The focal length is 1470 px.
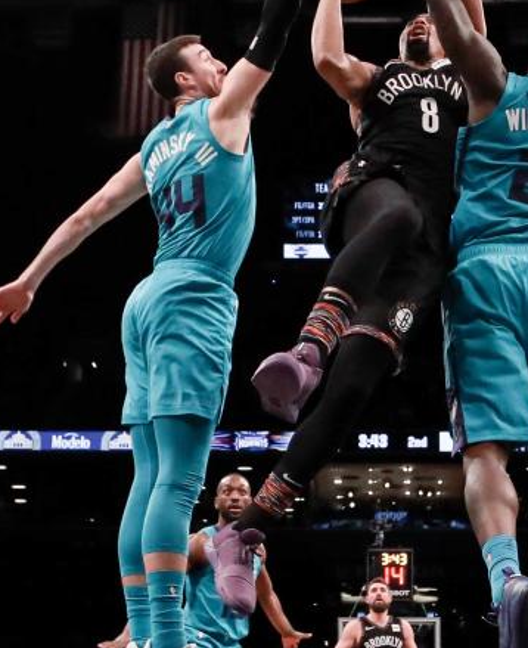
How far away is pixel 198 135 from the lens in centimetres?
539

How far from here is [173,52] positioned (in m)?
5.72

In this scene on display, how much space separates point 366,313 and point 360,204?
466mm

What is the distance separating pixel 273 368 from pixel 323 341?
0.91 ft

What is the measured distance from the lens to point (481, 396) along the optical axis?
4.56m

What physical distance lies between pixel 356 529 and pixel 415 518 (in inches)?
45.4

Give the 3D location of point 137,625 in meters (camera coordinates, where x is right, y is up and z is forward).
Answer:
(-0.44, -1.06, 5.38)

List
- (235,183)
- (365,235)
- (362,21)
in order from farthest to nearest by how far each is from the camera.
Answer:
(362,21) → (235,183) → (365,235)

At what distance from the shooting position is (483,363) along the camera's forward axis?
460 cm

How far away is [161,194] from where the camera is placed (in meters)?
5.52

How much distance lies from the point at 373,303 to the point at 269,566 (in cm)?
2337

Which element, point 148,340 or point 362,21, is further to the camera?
point 362,21

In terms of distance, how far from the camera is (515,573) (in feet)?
14.4

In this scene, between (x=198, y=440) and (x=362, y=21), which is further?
(x=362, y=21)

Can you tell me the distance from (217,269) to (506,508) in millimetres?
1441

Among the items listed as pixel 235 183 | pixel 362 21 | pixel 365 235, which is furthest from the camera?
pixel 362 21

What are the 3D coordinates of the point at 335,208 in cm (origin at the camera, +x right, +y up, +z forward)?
(24, 39, 500)

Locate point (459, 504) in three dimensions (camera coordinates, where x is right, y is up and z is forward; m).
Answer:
(3.73, -3.42, 28.29)

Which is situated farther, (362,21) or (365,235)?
(362,21)

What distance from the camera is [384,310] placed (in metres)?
4.55

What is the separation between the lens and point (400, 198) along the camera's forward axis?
4.72 metres

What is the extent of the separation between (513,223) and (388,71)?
2.91 ft

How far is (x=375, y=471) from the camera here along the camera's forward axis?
1073 inches
